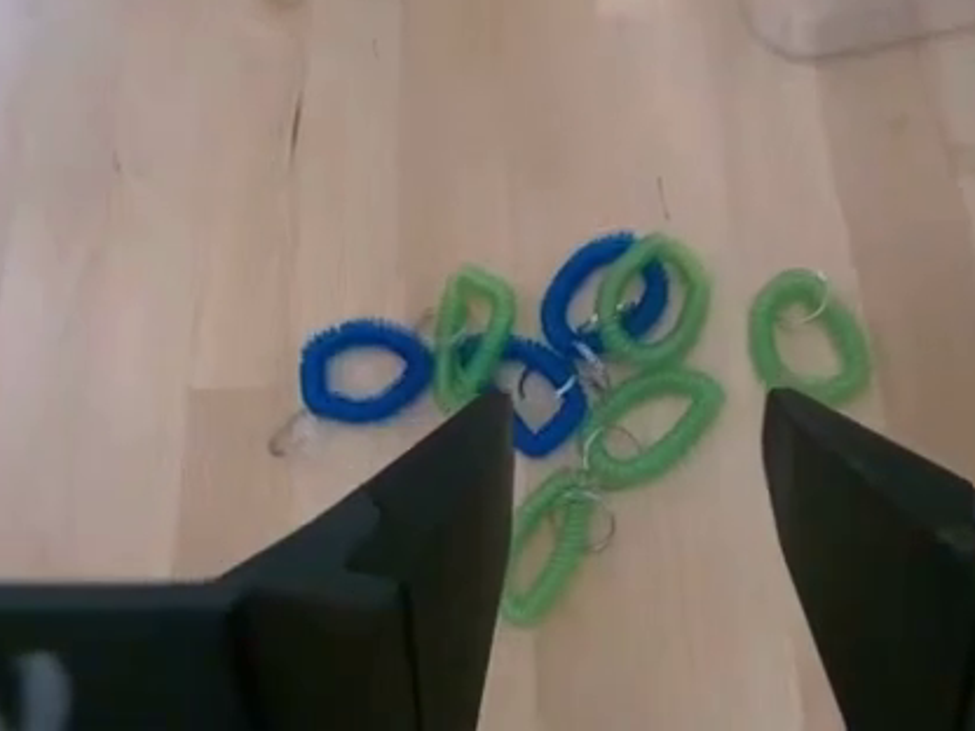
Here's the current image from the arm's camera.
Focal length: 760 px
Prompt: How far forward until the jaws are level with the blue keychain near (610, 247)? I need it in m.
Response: 0.208 meters.

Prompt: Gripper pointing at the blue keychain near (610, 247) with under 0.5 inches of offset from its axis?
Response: No.

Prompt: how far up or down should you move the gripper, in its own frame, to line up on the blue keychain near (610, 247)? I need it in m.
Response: Down: 0.030 meters.

